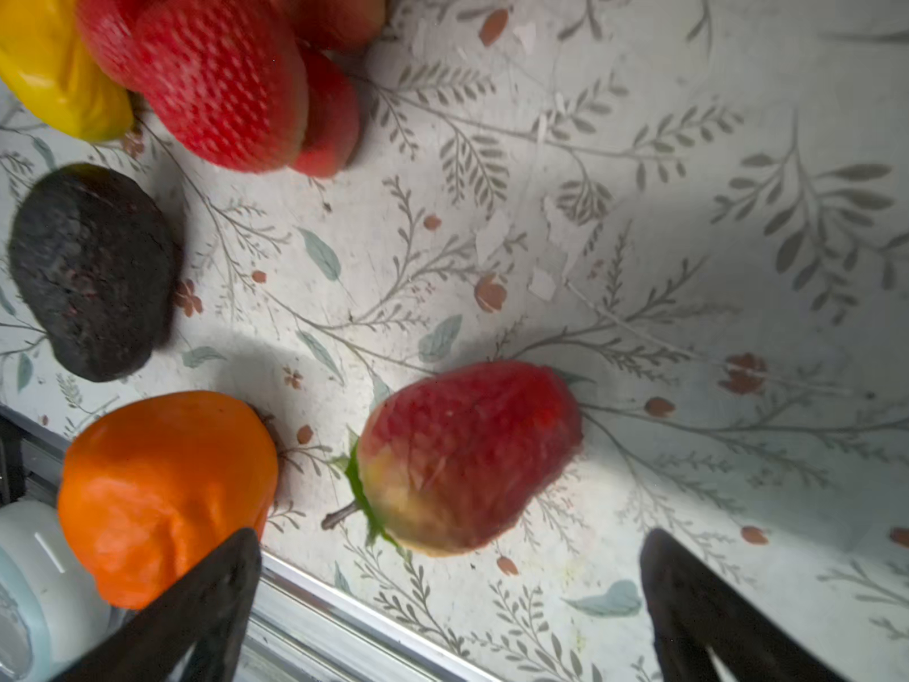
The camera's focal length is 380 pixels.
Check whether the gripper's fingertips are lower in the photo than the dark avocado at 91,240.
yes

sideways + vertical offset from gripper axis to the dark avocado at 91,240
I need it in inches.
left 5.4 inches and up 2.0 inches

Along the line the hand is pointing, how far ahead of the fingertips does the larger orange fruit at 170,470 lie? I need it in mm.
roughly 39 millimeters

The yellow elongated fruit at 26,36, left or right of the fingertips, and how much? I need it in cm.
left 15.3 centimeters

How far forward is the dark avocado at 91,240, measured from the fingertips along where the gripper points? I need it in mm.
roughly 85 millimeters

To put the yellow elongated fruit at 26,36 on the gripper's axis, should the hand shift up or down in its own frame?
up

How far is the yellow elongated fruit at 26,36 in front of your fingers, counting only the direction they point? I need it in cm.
roughly 11.0 centimeters

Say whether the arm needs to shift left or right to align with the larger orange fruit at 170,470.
left

